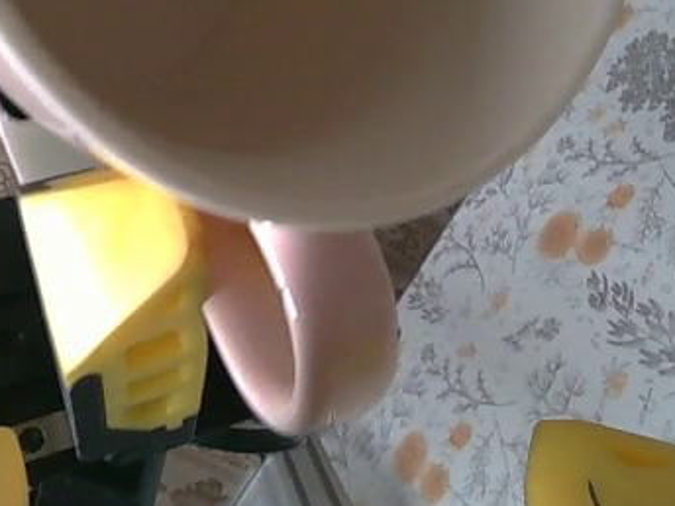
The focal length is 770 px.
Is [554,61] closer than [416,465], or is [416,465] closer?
[554,61]

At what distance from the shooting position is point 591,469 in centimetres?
8.3

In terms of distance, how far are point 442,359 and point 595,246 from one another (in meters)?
0.158

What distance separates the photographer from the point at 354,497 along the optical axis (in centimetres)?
64.9

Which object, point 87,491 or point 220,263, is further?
point 87,491

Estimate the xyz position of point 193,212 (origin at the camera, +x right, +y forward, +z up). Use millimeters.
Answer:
(-21, 112, 6)

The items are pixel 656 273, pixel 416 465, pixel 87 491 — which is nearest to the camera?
pixel 87 491

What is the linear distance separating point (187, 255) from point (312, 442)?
64.6 cm

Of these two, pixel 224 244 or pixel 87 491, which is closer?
pixel 224 244

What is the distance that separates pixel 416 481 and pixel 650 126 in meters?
0.307

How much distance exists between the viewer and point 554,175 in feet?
2.041

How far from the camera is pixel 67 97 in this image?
0.205ft

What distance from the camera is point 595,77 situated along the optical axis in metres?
0.632

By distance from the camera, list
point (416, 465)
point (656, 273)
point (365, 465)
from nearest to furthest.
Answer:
point (656, 273) < point (416, 465) < point (365, 465)

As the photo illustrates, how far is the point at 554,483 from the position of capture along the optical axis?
0.092 metres

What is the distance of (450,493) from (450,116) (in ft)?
1.659

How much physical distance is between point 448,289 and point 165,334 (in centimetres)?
56.3

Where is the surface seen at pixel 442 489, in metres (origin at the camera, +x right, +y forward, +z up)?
(0.072, 0.565, -0.164)

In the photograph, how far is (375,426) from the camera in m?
0.670

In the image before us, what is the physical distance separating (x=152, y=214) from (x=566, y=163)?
545 mm

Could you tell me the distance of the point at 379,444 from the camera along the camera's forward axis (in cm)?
65.3

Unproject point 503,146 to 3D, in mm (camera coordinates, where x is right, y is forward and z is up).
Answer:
(18, 83, 12)

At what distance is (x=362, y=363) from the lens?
9.8 centimetres
